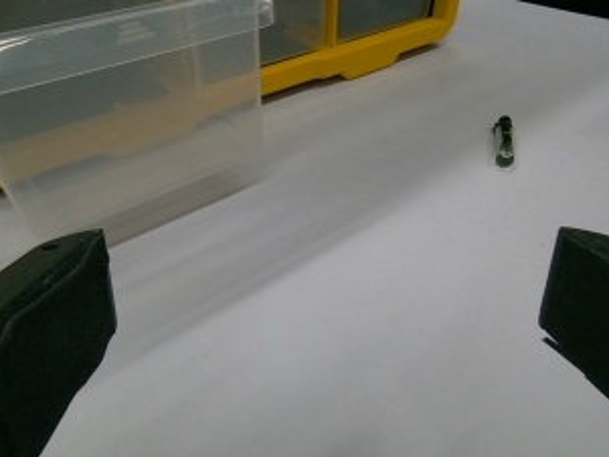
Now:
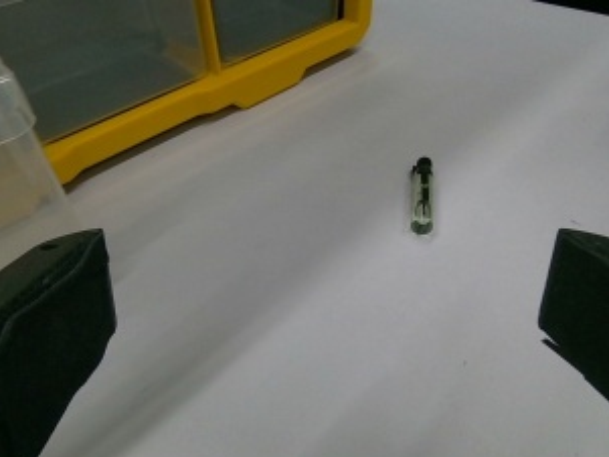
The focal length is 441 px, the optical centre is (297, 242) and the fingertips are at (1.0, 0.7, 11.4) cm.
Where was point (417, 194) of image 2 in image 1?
[500, 139]
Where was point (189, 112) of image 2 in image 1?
[308, 74]
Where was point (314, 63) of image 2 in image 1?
[406, 50]
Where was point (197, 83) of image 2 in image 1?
[316, 53]
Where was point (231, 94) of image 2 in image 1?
[342, 64]
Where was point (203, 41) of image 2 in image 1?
[326, 20]
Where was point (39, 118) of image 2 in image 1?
[204, 62]
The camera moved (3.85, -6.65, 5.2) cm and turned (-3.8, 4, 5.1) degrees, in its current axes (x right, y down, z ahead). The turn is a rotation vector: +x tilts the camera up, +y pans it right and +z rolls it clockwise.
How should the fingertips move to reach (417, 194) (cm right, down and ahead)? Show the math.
Same point in image 1: (500, 139)
Lens distortion: small
With the camera's turn undone = (500, 139) rotated by (3.8, -4, -5.1) degrees = (456, 95)
Disparity in y = 95 - 194 = -99 px
Pixels from centre = 95 - 242 = -147 px
Depth = (focal length * move down - pixels from centre * move ahead) / disparity = (441 * (-6.65) - (-147) * 5.2) / (-99) = (-2932.65 - (-764.4)) / (-99) = -2168.25 / (-99) = 21.9 cm
Right of the camera = (x - centre x) * depth / focal length = (417 - 297) * 21.9 / 441 = 6.0 cm
Down from the camera = (y - centre y) * depth / focal length = (194 - 242) * 21.9 / 441 = -2.4 cm
Offset = (right, down, depth) - fingertips = (6.0, -2.4, 21.9) - (1.0, 0.7, 11.4) = (5.0, -3.1, 10.5) cm
Between the fingers? no
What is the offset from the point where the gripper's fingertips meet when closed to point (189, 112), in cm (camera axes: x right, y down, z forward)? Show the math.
Same point in image 1: (308, 74)
Lens distortion: small
With the camera's turn undone = (308, 74) rotated by (3.8, -4, -5.1) degrees = (260, 40)
Disparity in y = 40 - 112 = -72 px
Pixels from centre = 40 - 242 = -202 px
Depth = (focal length * move down - pixels from centre * move ahead) / disparity = (441 * (-6.65) - (-202) * 5.2) / (-72) = (-2932.65 - (-1050.4)) / (-72) = -1882.25 / (-72) = 26.1 cm
Right of the camera ≈ -6.5 cm
Down from the camera ≈ -7.8 cm
Offset = (right, down, depth) - fingertips = (-6.5, -7.8, 26.1) - (1.0, 0.7, 11.4) = (-7.5, -8.5, 14.7) cm
Between the fingers? no
